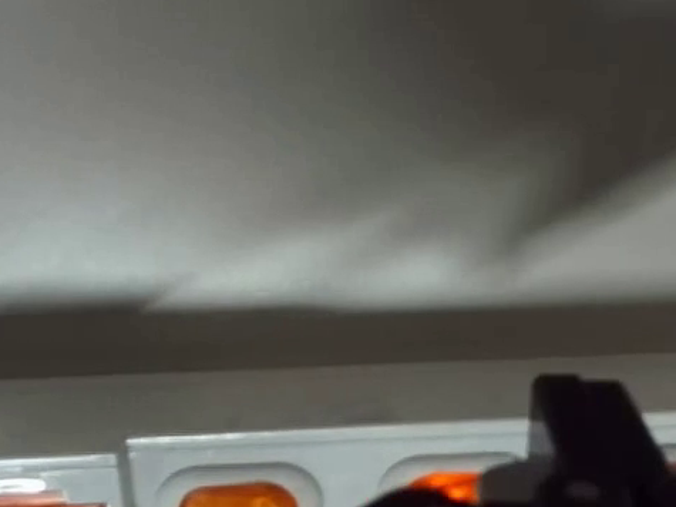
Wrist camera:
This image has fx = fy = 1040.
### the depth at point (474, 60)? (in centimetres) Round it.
About 21 centimetres from the camera.

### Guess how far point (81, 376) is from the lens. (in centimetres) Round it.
It's 23 centimetres away.

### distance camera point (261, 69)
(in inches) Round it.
Maybe 8 inches.

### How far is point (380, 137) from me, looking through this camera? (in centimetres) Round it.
The camera is 21 centimetres from point (380, 137).

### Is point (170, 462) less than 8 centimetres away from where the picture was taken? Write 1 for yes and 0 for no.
0

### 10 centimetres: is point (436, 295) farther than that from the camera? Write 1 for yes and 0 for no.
1

